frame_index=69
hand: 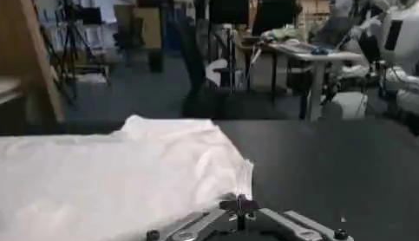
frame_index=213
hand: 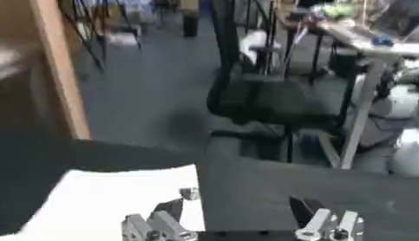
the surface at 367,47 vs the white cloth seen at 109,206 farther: surface at 367,47
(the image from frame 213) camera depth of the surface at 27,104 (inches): 46.2
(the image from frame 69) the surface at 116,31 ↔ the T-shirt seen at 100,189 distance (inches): 243.1
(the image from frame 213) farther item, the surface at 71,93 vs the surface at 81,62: surface at 81,62
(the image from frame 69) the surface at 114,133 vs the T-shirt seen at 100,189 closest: T-shirt seen at 100,189
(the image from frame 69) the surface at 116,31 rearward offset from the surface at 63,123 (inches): 209.3
